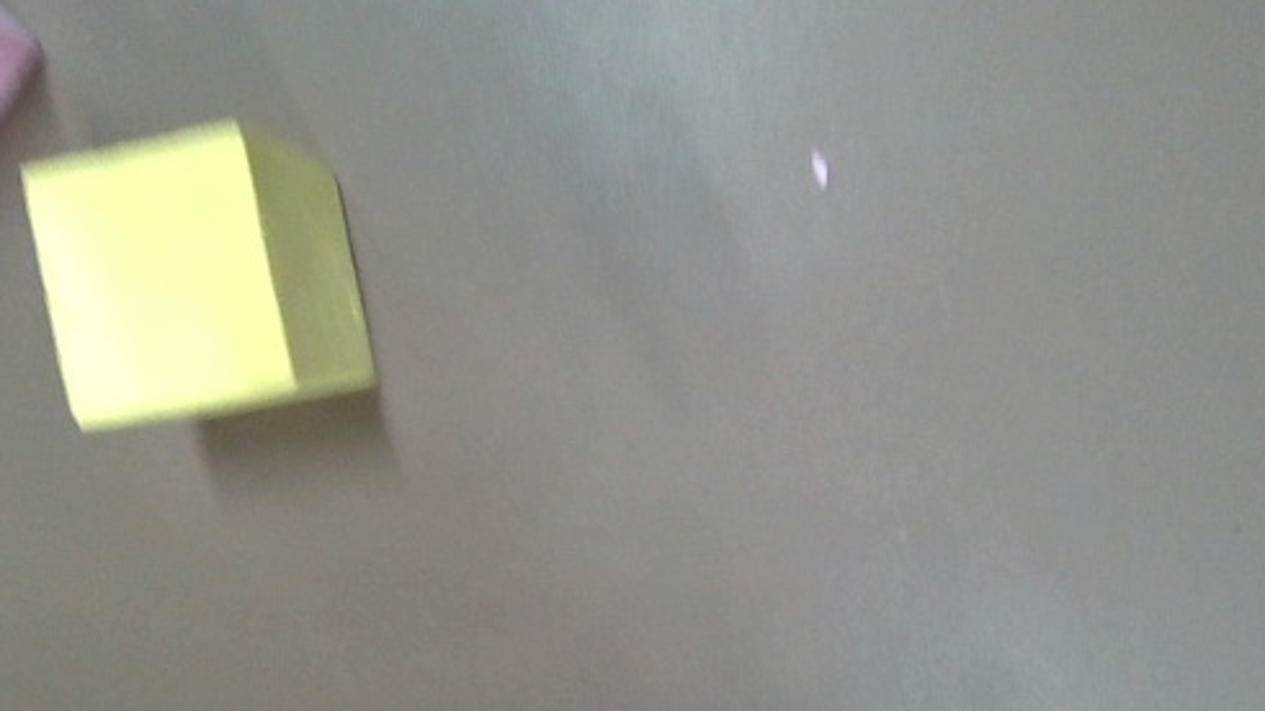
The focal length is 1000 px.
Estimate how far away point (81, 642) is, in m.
0.32
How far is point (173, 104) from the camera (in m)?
0.30
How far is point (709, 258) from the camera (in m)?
0.29
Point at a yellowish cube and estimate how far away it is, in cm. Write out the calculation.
Position in the image: (197, 276)
Edge pixels: (48, 305), (351, 245)
Span in pixels = √((351 - 48)² + (305 - 245)²) = 309 px
True span ≈ 8.1 cm
Distance from the camera = focal length × true span / span in pixels = 1000 × 8.1 / 309 = 26.2 cm
